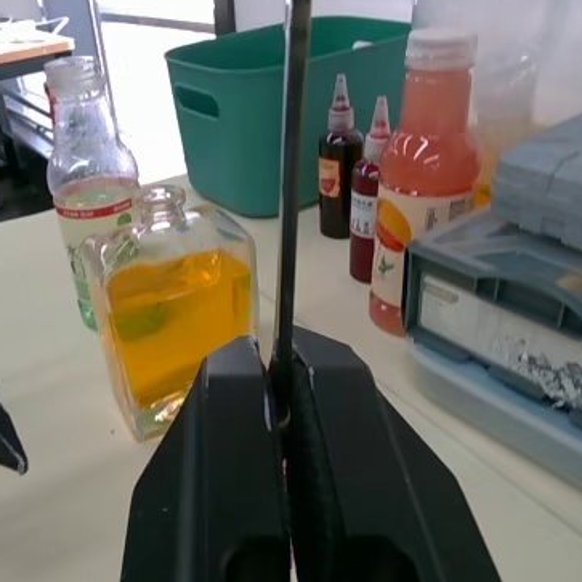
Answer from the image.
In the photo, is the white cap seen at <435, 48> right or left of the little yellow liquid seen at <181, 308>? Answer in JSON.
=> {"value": "right"}
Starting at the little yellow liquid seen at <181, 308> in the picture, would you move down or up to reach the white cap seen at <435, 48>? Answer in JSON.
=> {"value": "up"}
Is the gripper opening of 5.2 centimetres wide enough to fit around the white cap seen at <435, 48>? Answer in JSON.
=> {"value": true}
